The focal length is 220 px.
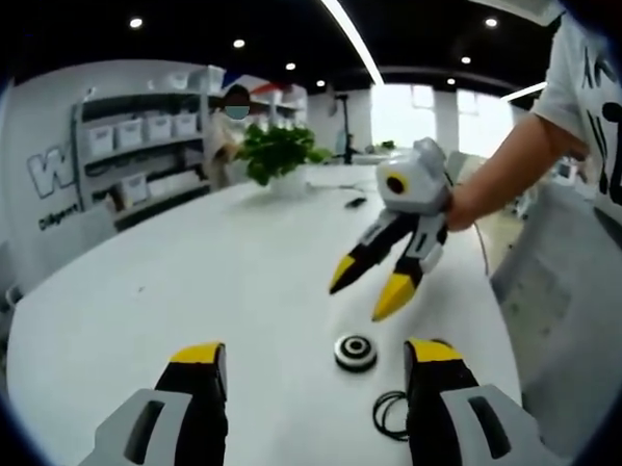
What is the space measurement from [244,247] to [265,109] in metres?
3.598

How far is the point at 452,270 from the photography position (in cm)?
31.7

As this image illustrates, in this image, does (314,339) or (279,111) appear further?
(279,111)

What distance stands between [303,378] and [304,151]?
2.378 ft

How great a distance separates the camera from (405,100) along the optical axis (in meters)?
4.103

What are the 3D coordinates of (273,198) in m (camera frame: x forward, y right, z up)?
(0.878, -0.153, 0.141)

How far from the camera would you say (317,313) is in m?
0.269

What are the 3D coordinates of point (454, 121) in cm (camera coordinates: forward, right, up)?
(378.4, 321.7, 257.6)

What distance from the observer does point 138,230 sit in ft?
2.245

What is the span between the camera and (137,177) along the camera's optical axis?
5.504 ft

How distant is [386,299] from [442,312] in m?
0.123

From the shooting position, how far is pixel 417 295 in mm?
277

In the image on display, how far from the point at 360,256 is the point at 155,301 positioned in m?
0.337

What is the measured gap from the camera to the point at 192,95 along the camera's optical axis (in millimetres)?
1821

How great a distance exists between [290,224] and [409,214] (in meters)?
0.375

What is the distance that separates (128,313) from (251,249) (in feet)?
0.940

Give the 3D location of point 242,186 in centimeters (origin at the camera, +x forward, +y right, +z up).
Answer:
(125.8, -40.5, 27.8)

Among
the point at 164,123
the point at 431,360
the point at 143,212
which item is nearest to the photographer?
the point at 431,360

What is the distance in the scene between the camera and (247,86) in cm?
307.7

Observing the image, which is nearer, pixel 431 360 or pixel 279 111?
pixel 431 360

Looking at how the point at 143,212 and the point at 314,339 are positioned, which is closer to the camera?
the point at 314,339

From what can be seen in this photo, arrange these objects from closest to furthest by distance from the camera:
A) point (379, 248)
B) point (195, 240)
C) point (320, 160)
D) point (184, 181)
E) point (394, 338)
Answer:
point (394, 338) < point (379, 248) < point (195, 240) < point (320, 160) < point (184, 181)

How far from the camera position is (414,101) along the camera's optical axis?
4.018 meters
